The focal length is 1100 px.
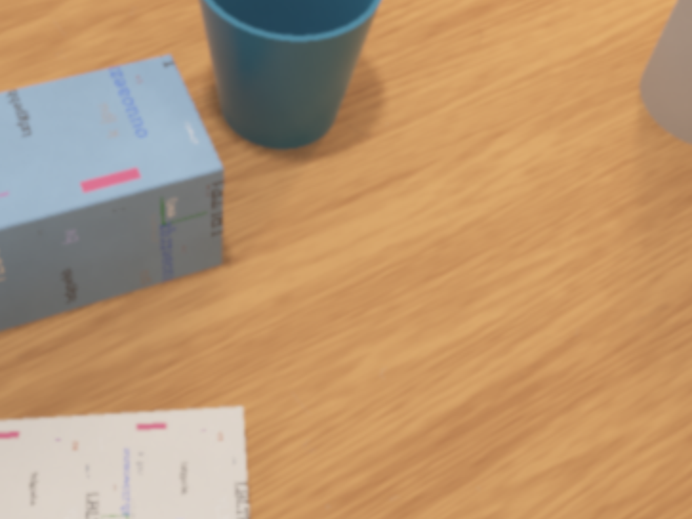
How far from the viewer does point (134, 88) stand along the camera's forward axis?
0.486 meters

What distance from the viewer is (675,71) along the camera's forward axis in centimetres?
58.2

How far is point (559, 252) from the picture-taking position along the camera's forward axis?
55.6cm

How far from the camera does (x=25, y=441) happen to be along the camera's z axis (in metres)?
0.449

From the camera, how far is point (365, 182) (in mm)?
567

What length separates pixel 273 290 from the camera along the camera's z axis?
52.6 cm
